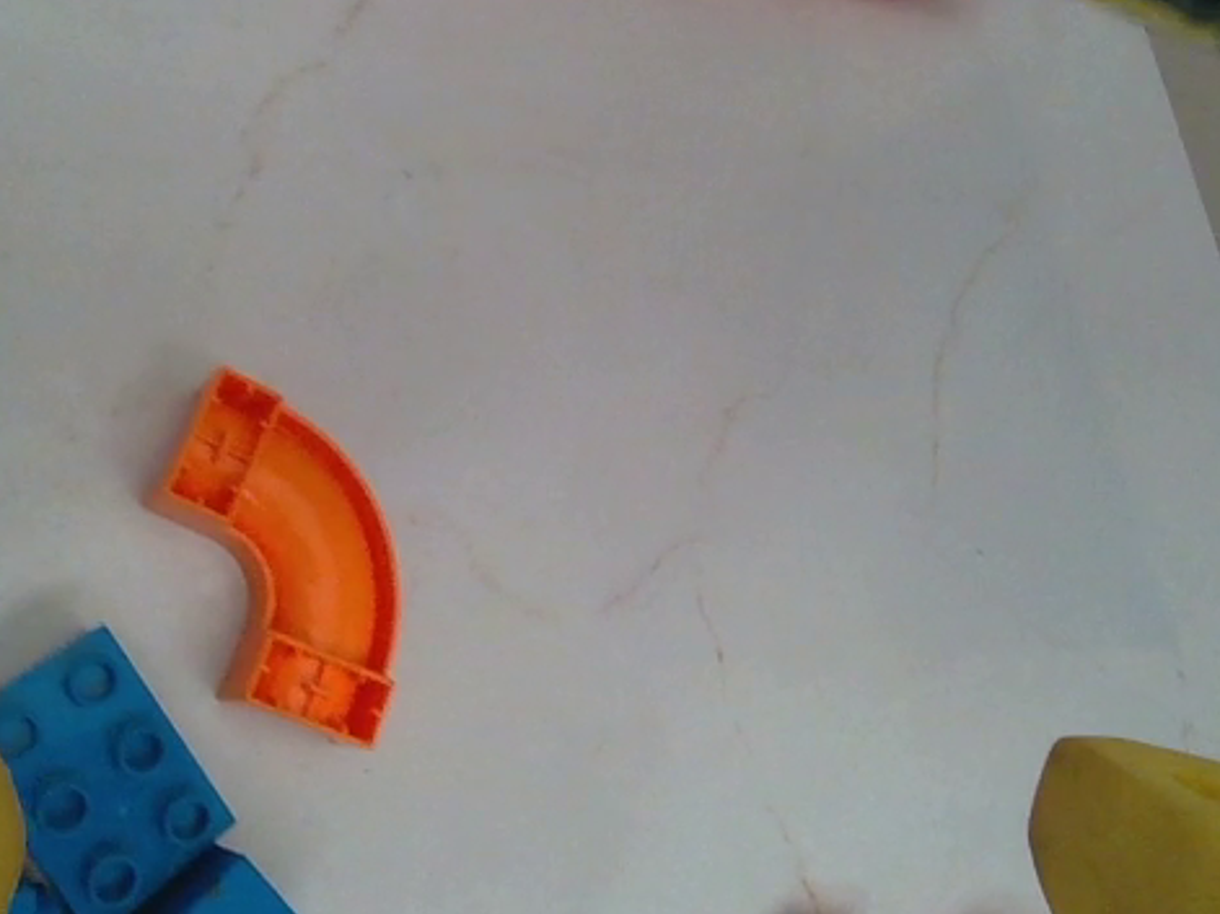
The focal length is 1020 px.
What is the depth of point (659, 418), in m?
0.31
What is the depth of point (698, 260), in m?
0.33
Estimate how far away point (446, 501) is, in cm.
26.4
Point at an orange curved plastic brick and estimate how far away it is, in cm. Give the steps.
Pixel: (255, 480)
Edges: (220, 371), (347, 738)
Apparent size = √((347 - 220)² + (738 - 371)²) = 388 px
Physical size ≈ 8.4 cm
Depth = focal length × physical size / apparent size = 1020 × 8.4 / 388 = 22.1 cm
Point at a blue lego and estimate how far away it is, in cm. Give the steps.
Pixel: (123, 806)
Edges: (23, 673), (164, 884)
Apparent size = √((164 - 23)² + (884 - 673)²) = 254 px
Physical size ≈ 4.8 cm
Depth = focal length × physical size / apparent size = 1020 × 4.8 / 254 = 19.3 cm
